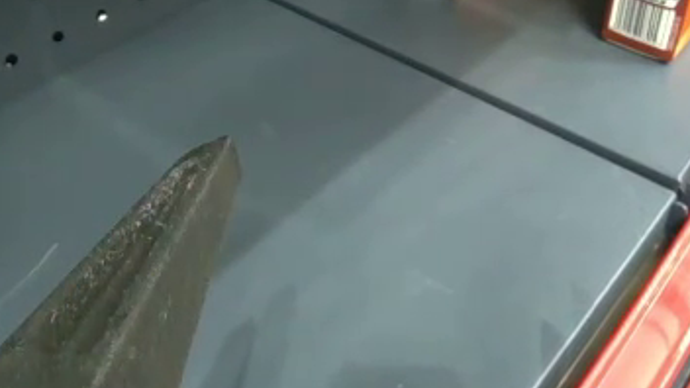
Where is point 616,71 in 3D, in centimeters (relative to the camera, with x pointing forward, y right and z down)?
(33.6, 15.0, -6.8)

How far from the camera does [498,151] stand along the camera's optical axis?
307mm

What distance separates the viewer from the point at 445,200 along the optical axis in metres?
0.29

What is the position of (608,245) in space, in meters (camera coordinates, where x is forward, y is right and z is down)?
(0.266, 0.115, 0.023)

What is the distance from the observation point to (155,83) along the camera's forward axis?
0.37 meters

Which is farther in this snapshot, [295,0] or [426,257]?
[295,0]

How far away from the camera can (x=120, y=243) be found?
0.325 feet

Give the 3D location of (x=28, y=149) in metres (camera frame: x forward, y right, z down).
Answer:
(0.347, -0.157, -0.022)

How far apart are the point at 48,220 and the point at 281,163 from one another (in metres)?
0.11

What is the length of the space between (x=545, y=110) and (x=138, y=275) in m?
0.27

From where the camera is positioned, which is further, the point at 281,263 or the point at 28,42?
the point at 28,42

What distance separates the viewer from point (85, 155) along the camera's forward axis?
1.115 feet

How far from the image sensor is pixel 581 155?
299 millimetres

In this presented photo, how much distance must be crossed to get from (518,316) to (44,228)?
0.22 meters

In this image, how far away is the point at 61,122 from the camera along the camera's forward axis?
35.7cm

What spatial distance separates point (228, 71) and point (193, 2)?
9.7 centimetres

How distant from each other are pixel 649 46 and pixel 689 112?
47 millimetres

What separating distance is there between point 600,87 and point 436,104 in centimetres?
9.0

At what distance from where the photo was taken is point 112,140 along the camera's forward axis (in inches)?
13.60

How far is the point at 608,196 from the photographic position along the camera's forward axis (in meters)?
0.28

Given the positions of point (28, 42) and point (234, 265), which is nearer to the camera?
point (234, 265)
